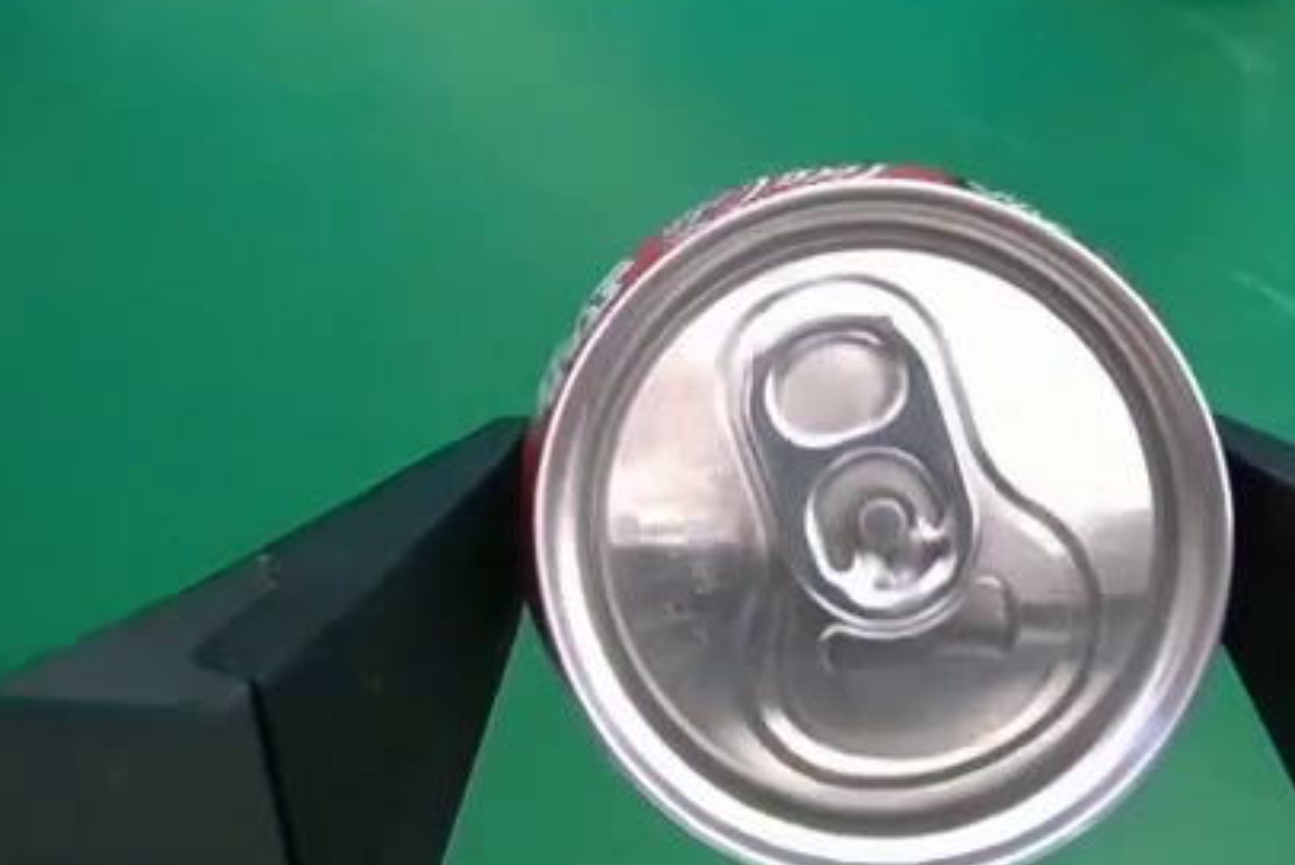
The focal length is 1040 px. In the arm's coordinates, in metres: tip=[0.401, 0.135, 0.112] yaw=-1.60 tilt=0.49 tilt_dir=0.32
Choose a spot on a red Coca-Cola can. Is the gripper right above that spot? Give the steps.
Red Coca-Cola can: at (881, 518)
Where the gripper would land: (885, 475)
Error right in the picture ≈ 0.002 m
Error up in the picture ≈ -0.003 m
Picture right, in the arm's axes = (cos(yaw), sin(yaw)) = (cos(-1.60), sin(-1.60)) = (-0.029, -1.000)
Picture up, in the arm's axes = (-sin(yaw), cos(yaw)) = (1.000, -0.029)
Move = error right × picture right + error up × picture up = 0.002 × (-0.029, -1.000) + (-0.003) × (1.000, -0.029) = (-0.003, -0.002) m
Goal = tip + move = (0.401, 0.135) + (-0.003, -0.002) = (0.398, 0.133) m
Distance to move = √((-0.003)² + (-0.002)²) = 0.004 m
Lined up (within 0.02 m)? 0.004 < 0.02, so yes
